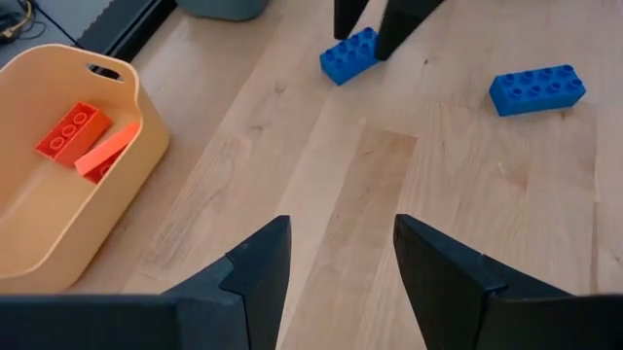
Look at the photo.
the blue studded plastic brick at x=543, y=88 distance to camera = 26.5 cm
the orange tray at x=61, y=210 distance to camera = 29.3 cm
the orange-red block at x=85, y=122 distance to camera = 31.1 cm
the blue studded plastic brick at x=543, y=88 width (real) = 3.5 cm
